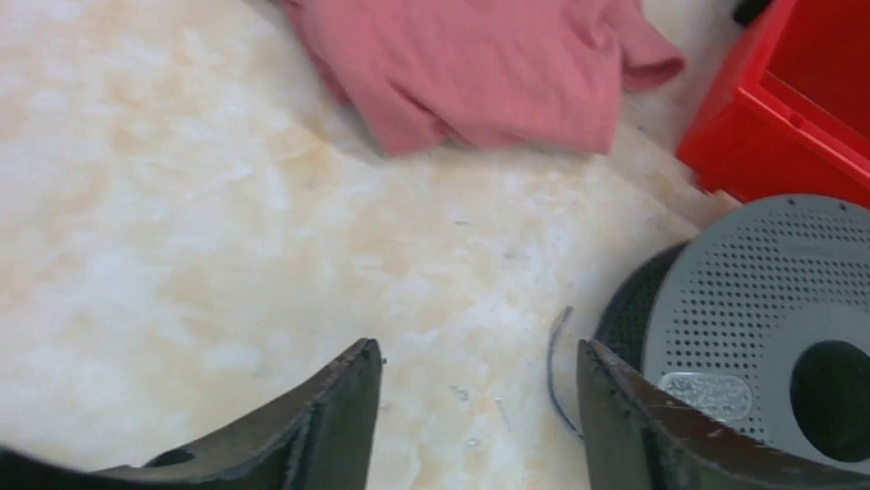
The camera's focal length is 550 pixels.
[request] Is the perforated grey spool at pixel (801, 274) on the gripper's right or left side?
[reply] right
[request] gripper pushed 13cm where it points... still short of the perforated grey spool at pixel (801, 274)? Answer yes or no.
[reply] no
